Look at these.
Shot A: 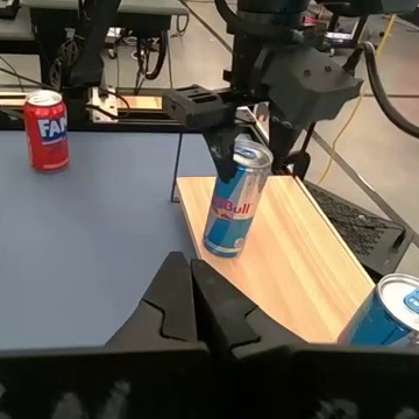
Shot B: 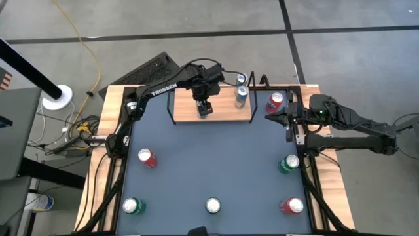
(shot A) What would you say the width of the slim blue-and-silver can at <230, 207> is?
Approximately 51 millimetres.
